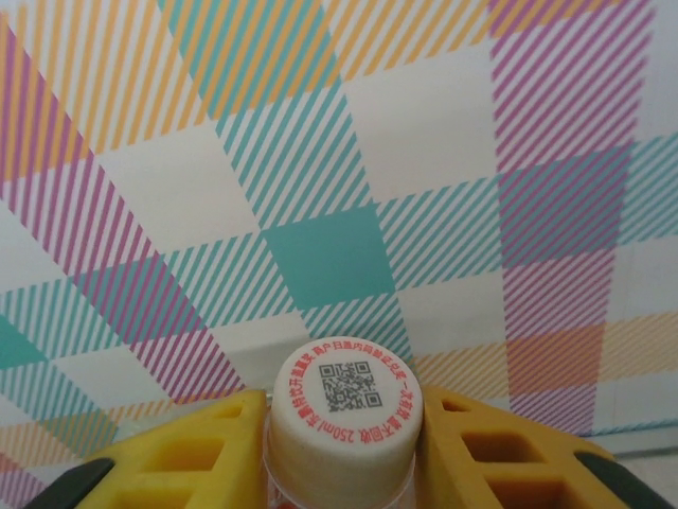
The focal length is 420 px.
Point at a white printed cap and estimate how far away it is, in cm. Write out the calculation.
Position in the image: (346, 408)
Endpoints: (270, 414), (417, 434)
Apparent size = √((417 − 270)² + (434 − 414)²) = 148 px
True size ≈ 2.7 cm
Depth = focal length × true size ÷ apparent size = 420 × 2.7 ÷ 148 = 7.7 cm
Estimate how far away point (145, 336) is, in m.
0.389
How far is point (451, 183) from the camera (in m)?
0.292
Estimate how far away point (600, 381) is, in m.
0.422
